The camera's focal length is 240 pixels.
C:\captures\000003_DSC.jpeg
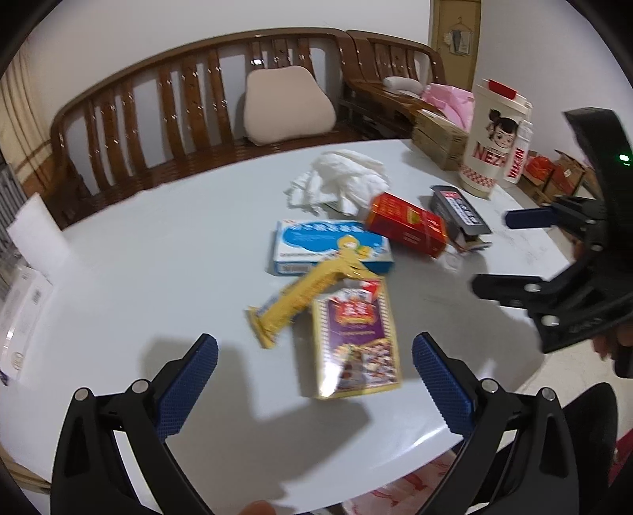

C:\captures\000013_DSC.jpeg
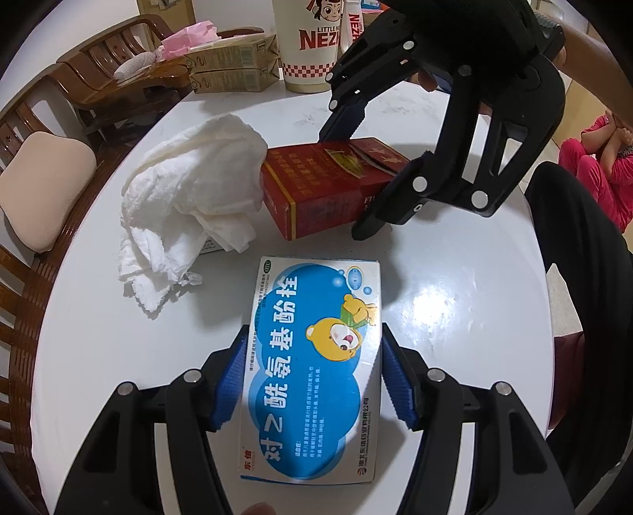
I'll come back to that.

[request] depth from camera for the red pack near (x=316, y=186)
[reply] 11.1cm.
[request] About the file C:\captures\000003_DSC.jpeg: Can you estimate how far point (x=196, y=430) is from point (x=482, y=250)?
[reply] 35.5cm.
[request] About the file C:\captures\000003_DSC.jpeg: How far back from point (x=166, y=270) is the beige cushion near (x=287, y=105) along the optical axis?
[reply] 64.7cm.
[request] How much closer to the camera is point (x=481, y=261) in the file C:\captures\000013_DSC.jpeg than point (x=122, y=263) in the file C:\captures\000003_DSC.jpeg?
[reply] 10.0cm.
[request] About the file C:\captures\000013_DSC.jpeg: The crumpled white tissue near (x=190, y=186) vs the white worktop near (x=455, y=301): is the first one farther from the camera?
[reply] Nope.
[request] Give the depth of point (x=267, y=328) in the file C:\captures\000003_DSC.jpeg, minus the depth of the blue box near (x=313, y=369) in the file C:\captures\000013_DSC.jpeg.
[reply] 8.4cm.
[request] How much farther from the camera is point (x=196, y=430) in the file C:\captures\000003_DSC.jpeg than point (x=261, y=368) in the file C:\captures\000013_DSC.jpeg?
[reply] 4.4cm.
